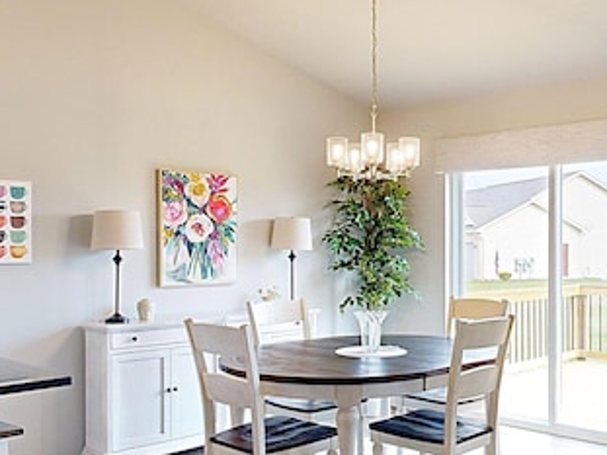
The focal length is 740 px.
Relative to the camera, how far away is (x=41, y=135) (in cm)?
452

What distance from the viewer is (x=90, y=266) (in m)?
4.69

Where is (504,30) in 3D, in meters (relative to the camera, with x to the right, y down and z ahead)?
(1.21, -1.19, 4.40)

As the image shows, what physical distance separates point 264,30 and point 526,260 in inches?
96.8

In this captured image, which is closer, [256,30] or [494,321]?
[494,321]

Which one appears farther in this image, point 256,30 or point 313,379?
point 256,30

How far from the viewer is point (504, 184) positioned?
17.7ft

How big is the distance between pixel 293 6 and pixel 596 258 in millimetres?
2584

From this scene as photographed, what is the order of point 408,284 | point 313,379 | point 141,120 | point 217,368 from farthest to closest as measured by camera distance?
1. point 408,284
2. point 141,120
3. point 217,368
4. point 313,379

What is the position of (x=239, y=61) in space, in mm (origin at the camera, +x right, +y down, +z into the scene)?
(-446, -1177, 5387)

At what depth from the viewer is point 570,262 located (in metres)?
4.98

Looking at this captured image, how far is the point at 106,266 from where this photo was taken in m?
4.75

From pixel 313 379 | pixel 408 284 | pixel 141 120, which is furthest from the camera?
pixel 408 284

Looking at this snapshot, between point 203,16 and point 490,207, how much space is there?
246 centimetres

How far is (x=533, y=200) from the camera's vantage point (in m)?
5.19

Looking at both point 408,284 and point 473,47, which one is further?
point 408,284

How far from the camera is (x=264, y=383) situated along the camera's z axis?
10.4ft

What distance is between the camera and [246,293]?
537 centimetres

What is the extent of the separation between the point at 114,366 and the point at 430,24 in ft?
9.12

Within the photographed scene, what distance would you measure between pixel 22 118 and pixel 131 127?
65 centimetres

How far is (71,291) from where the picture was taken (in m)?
4.61

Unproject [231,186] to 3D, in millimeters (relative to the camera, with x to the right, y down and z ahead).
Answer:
(-494, -285, 5287)

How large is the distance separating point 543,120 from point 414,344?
78.5 inches
